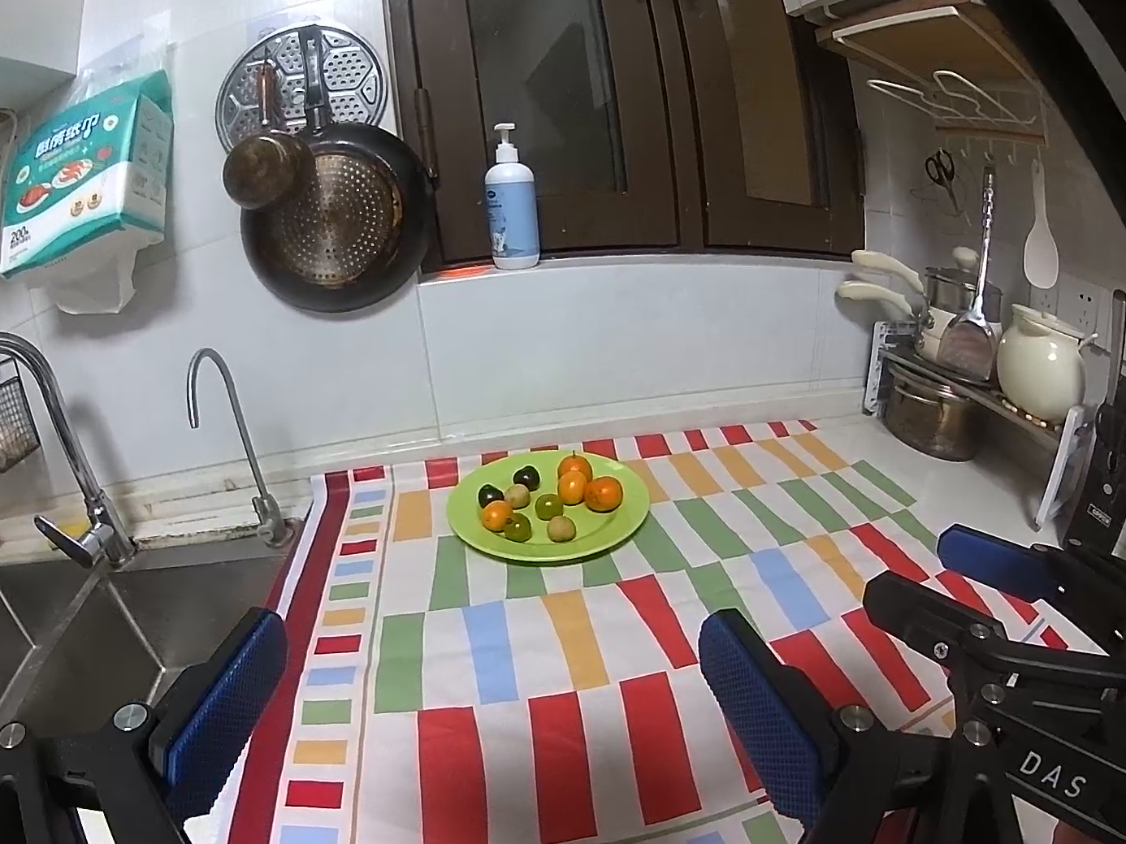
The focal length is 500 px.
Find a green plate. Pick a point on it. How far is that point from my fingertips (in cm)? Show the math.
Where the fingertips would meet: pixel (492, 600), depth: about 13.1 cm
Green plate: pixel (621, 523), depth: about 49.1 cm
Ahead = object depth - fingertip depth = 49.1 - 13.1 = 36.0 cm
Right of the fingertips: about 12.9 cm
Down from the fingertips: about 1.9 cm
Total distance = sqrt(ahead^2 + right^2 + down^2) = sqrt(36.0^2 + 12.9^2 + 1.9^2) = 38.3 cm
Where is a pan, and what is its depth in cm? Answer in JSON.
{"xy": [336, 219], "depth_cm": 47.1}
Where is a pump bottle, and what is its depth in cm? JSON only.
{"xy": [512, 203], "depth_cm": 52.8}
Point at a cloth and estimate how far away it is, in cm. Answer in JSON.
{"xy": [581, 649], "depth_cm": 36.8}
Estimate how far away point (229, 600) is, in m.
0.482
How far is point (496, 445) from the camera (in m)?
0.649
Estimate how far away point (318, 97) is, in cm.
41.6
